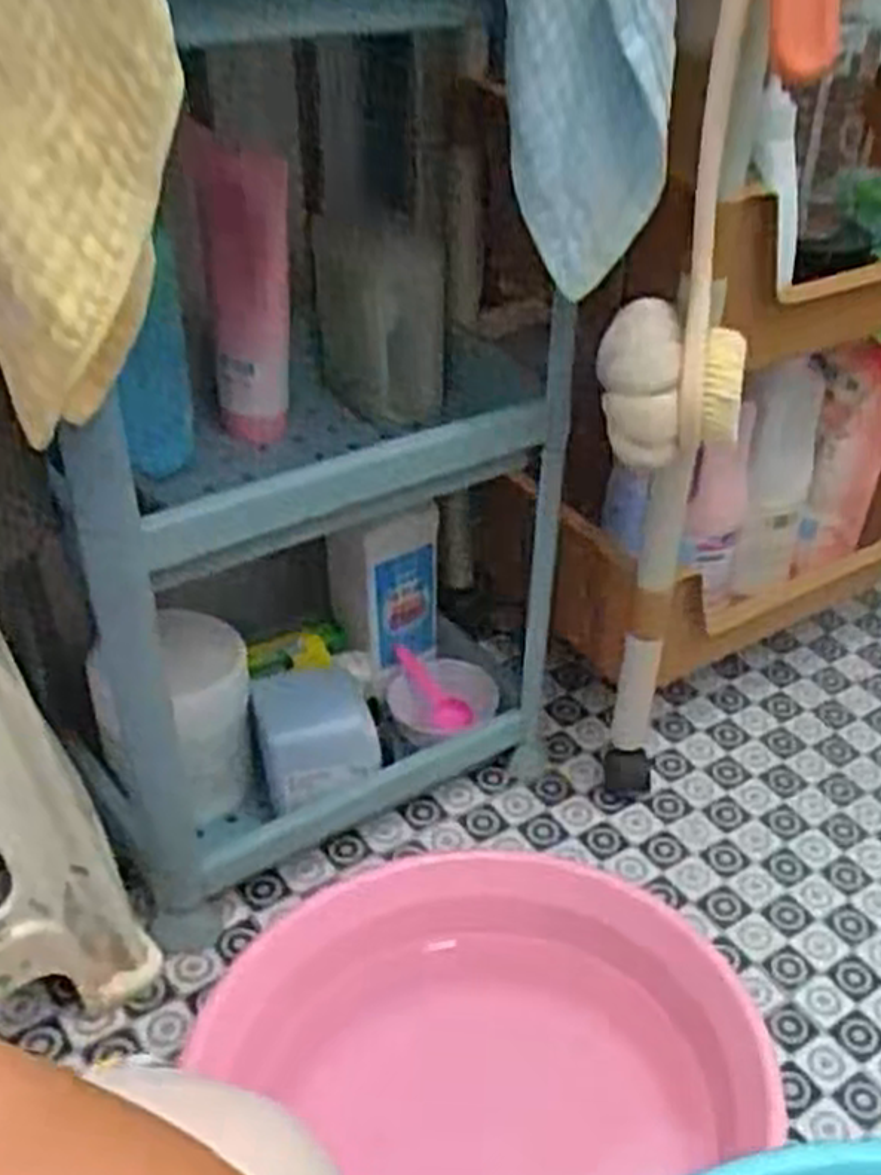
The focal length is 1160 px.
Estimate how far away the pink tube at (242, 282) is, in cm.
79.9
